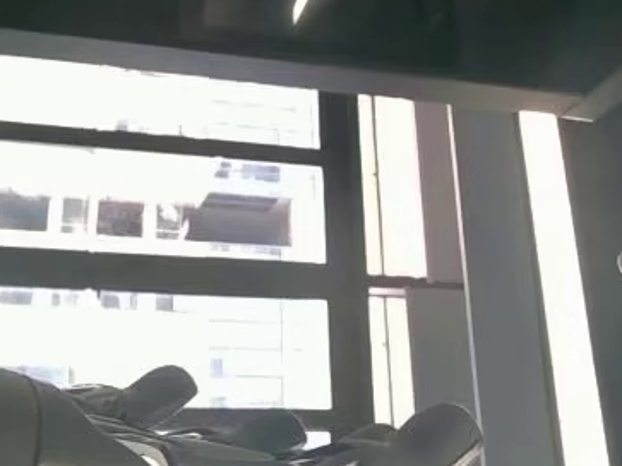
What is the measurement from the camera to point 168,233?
2762 mm

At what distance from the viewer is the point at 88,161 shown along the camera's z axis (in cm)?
276.9

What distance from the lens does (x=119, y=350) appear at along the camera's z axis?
8.512 ft

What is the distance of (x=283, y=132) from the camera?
2999mm

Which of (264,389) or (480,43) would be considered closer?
(480,43)

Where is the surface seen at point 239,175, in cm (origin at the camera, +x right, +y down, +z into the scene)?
(-28.6, -22.6, 289.9)

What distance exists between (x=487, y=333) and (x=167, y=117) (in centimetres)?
147.6

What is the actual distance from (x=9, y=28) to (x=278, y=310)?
7.741 feet

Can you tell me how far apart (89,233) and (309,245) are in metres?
0.829

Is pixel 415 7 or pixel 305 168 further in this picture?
pixel 305 168

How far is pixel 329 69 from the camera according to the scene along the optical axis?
1.635ft

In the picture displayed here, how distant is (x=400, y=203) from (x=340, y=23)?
252.1 cm

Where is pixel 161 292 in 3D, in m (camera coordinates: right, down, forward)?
(-0.548, 0.217, 2.682)

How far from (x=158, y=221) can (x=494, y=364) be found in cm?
133.9

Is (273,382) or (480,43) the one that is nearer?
(480,43)

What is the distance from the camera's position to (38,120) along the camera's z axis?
9.075 ft

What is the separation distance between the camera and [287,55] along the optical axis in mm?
488

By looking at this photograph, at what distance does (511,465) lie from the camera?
8.410ft

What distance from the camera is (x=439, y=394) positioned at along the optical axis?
8.962 ft

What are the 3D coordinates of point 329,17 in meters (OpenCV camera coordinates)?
(0.012, -0.146, 0.502)

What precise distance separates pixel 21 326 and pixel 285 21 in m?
2.326
